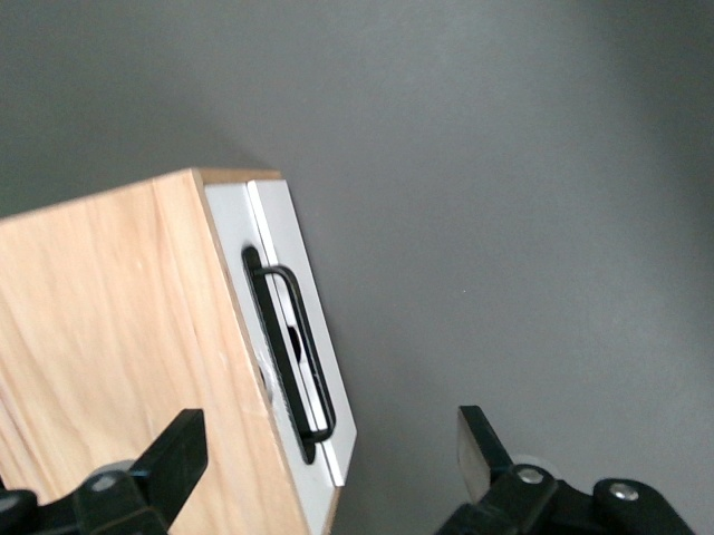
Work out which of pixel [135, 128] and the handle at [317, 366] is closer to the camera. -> handle at [317, 366]
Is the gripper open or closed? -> Open
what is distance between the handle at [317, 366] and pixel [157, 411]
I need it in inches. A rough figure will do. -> 5
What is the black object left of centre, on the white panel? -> Handle
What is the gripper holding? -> Nothing
